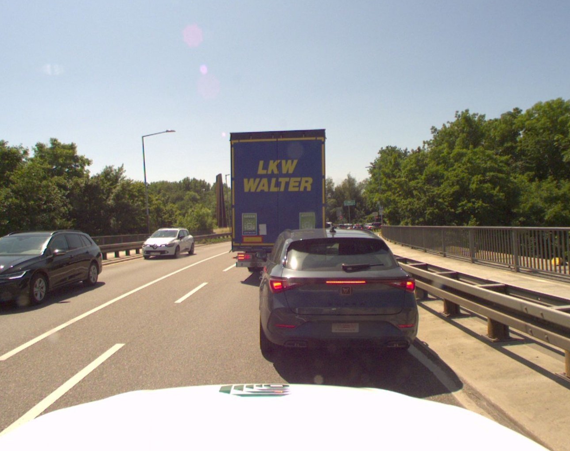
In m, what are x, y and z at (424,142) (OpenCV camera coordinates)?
(21.26, -12.82, 68.89)

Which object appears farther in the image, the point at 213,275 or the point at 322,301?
the point at 213,275

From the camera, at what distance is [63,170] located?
3096cm

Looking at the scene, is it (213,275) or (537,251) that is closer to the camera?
(537,251)

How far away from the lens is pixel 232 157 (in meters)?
11.7

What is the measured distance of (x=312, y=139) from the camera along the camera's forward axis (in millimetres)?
11612

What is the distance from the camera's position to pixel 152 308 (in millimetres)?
7625

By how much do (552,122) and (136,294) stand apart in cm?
6468

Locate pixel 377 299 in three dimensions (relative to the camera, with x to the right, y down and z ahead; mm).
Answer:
(879, 716, 4312)

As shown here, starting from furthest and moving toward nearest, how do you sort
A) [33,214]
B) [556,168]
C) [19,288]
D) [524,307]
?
[556,168], [33,214], [19,288], [524,307]

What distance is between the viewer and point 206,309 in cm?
771

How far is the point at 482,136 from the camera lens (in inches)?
2493

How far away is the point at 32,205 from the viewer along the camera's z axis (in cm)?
2587

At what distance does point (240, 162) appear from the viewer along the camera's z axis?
461 inches

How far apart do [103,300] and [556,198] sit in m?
48.7

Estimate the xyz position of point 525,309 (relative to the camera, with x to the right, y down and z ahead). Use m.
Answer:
(2.08, 0.73, 3.99)

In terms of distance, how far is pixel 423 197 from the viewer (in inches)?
1787

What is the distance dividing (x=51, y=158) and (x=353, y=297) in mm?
35346

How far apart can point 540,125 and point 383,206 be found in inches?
954

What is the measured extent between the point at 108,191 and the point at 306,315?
31702 mm

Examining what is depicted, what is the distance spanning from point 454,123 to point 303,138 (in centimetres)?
6040

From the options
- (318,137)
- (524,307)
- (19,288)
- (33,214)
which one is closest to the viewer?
(524,307)

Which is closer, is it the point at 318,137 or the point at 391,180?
the point at 318,137
